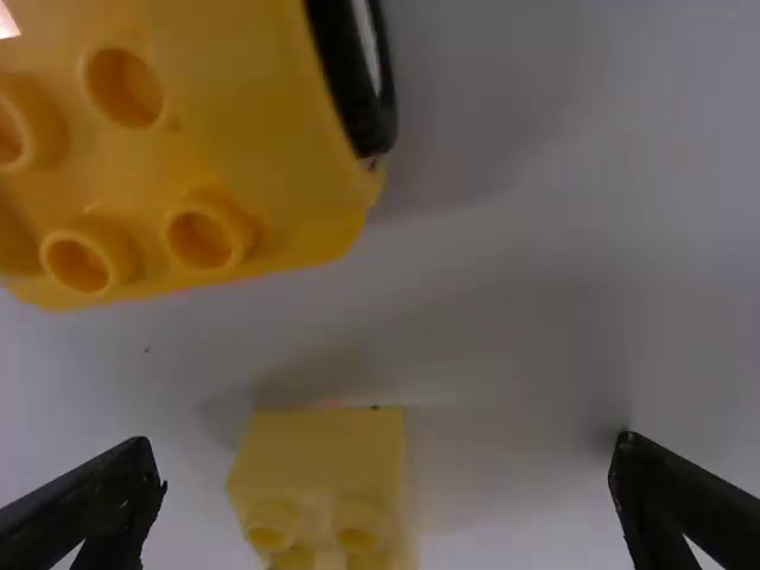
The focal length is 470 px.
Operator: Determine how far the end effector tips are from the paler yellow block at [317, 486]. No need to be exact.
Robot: roughly 19 millimeters
